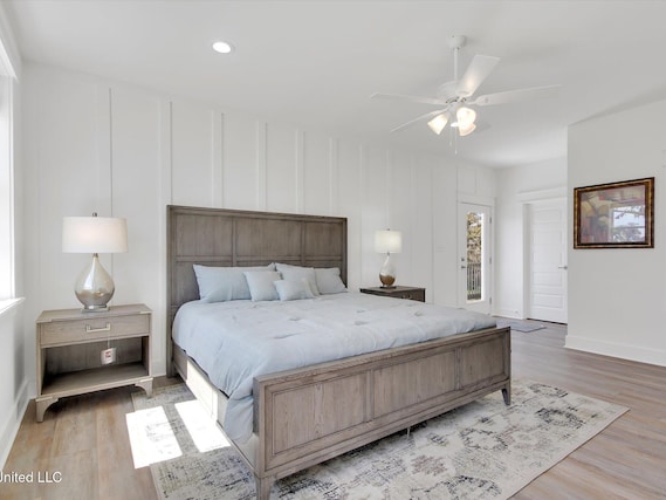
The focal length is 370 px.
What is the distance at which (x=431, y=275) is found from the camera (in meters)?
5.89

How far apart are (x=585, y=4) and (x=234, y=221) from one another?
3.36 metres

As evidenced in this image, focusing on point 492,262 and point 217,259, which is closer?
point 217,259

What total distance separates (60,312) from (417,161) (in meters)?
4.83

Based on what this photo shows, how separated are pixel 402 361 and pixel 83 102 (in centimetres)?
344

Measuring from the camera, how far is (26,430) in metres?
2.47

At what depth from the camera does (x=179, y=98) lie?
3688 mm

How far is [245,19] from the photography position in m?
2.47

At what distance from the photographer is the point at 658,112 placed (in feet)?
12.9

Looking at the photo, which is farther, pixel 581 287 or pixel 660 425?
pixel 581 287

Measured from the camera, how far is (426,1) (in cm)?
229

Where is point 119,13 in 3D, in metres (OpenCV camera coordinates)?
(-1.40, -1.55, 2.41)

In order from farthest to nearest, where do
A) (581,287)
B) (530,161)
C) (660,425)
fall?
1. (530,161)
2. (581,287)
3. (660,425)

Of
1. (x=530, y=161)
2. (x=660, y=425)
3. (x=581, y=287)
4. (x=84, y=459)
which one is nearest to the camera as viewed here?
(x=84, y=459)

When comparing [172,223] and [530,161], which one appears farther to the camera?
[530,161]

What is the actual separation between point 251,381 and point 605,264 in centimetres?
449

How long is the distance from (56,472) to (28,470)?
0.55 feet

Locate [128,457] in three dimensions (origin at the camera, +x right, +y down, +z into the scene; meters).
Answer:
(-1.20, 1.22, 2.16)

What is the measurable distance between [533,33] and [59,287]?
13.8 ft

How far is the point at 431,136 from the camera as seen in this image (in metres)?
4.97

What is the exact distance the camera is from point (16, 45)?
2.75m

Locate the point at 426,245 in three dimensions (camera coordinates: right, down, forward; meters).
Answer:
(1.49, -0.08, 5.85)

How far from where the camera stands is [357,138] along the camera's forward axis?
16.5 feet
